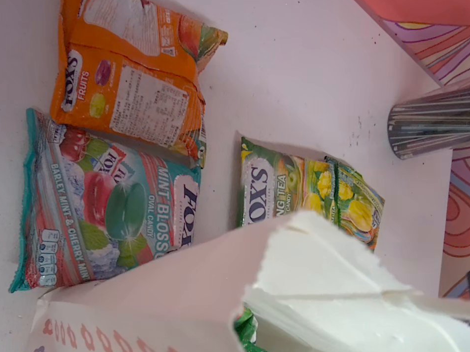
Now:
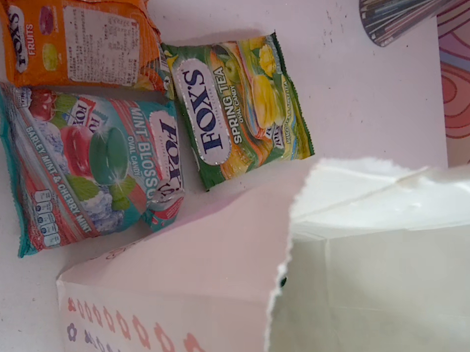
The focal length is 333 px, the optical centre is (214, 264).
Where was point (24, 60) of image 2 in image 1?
[71, 101]
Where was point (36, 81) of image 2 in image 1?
[78, 123]
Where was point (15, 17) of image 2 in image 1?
[73, 61]
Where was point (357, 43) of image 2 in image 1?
[379, 149]
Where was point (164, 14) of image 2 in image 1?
[211, 84]
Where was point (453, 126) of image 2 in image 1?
[452, 244]
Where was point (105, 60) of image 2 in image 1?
[146, 118]
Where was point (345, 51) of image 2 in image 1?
[368, 155]
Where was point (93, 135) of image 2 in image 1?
[116, 186]
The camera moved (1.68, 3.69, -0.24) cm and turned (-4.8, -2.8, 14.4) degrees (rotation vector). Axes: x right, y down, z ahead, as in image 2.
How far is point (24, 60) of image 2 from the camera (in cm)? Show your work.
In image 1: (71, 101)
Lens distortion: small, but non-square pixels can throw off triangulation
Estimated depth ≈ 25.7 cm
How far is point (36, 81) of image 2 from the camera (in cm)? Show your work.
In image 1: (78, 123)
Lens distortion: small, but non-square pixels can throw off triangulation
Estimated depth ≈ 26.3 cm
